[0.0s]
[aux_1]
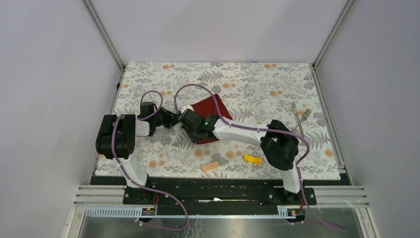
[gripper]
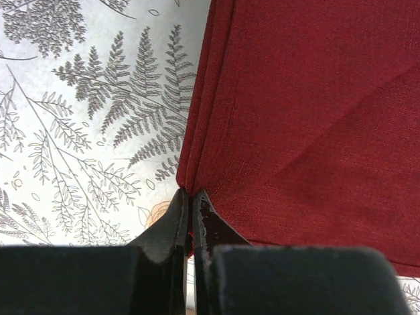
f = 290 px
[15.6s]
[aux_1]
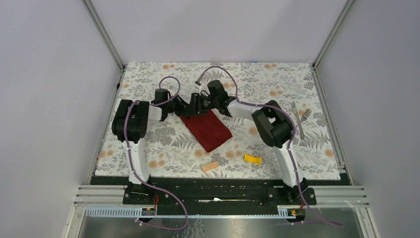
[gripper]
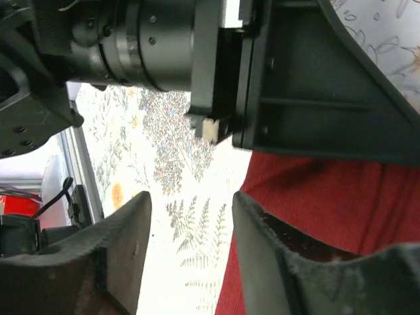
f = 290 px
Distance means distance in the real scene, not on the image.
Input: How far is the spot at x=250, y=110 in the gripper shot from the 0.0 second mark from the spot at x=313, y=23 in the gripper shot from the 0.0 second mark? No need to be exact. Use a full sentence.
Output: The estimated distance from the spot at x=313, y=23 in the gripper shot from the 0.0 second mark to the spot at x=250, y=110 in the gripper shot from the 0.0 second mark is 6 centimetres.
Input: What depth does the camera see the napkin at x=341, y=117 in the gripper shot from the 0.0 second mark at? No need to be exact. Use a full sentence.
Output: The camera sees the napkin at x=341, y=117 in the gripper shot from the 0.0 second mark at a depth of 19 centimetres.
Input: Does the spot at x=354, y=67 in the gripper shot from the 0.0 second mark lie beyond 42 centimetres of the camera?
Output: no
